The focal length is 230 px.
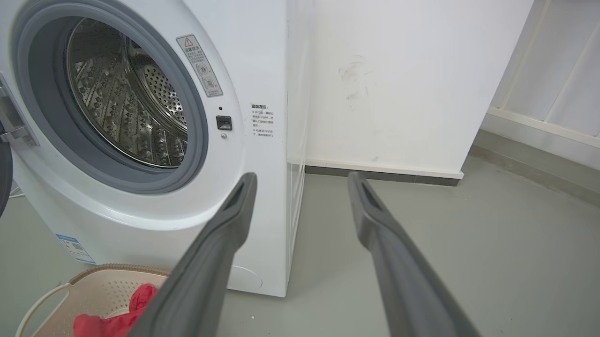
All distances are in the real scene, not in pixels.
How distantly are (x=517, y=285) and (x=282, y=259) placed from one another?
0.682m

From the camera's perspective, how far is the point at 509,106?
1213 millimetres

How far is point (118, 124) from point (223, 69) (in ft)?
1.658

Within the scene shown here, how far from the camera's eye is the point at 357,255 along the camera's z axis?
2.339 feet

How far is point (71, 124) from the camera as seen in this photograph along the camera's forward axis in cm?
44.4

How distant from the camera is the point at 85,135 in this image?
0.472 meters

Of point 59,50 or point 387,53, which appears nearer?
point 59,50

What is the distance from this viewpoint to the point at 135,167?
1.681 feet

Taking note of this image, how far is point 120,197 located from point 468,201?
3.803 ft

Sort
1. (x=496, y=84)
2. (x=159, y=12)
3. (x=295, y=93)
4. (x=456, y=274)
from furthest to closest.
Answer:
(x=496, y=84)
(x=456, y=274)
(x=295, y=93)
(x=159, y=12)

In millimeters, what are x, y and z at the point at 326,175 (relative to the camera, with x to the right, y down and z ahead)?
(131, 43, 1071)

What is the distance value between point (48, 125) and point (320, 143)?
80.6 centimetres

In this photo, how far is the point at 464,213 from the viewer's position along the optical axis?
86.8 cm

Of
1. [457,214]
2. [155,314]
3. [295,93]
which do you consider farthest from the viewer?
[457,214]

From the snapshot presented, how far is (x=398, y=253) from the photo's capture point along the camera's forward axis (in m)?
0.073

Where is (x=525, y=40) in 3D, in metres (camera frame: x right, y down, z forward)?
(1.085, -0.602, 1.044)

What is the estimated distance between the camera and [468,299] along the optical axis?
1.949ft

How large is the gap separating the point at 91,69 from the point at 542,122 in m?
1.851

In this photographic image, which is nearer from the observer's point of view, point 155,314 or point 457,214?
point 155,314

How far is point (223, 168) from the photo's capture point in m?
0.398

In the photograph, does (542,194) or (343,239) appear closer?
(343,239)

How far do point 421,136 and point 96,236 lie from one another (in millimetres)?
1068

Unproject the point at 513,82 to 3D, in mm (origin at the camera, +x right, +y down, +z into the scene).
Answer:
(1124, -436, 1157)
